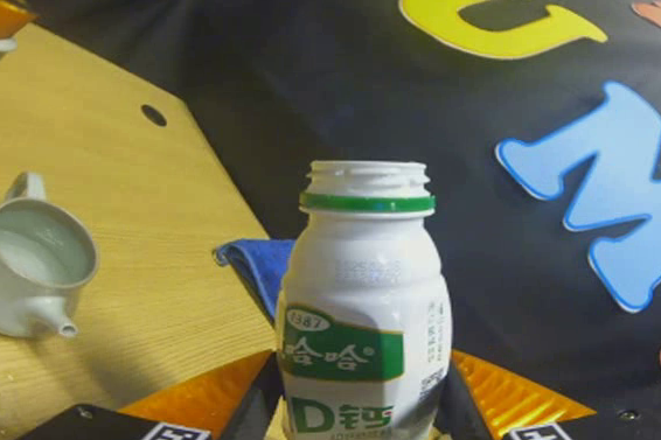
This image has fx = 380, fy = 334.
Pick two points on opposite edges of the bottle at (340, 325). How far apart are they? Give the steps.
Real size ≈ 5.6 cm
Edge pixels: (276, 325), (450, 325)
Apparent size = 450 - 276 = 174 px
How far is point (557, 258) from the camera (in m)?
0.46
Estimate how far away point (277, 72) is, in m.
0.58
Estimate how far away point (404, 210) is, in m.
0.11
